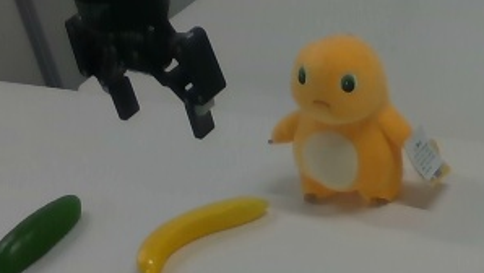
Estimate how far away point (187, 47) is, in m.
0.805
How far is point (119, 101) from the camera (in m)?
0.906
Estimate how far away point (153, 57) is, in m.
0.834
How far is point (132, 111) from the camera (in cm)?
92.3
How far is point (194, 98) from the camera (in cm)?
84.3
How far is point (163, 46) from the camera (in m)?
0.821
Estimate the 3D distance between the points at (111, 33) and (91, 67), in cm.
10.0
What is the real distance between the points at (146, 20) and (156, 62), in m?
0.042
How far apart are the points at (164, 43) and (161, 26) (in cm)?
1.4
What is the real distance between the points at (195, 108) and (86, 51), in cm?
11.8
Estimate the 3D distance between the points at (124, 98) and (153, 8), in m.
0.132
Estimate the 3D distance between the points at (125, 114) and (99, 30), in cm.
12.7
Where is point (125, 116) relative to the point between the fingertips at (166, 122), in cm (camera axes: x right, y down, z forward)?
-4.1, -0.7, 1.4
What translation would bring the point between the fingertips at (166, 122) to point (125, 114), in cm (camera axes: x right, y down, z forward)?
-4.1, -0.8, 1.4
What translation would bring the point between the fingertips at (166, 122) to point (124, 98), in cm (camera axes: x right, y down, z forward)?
-4.1, -2.3, 0.8
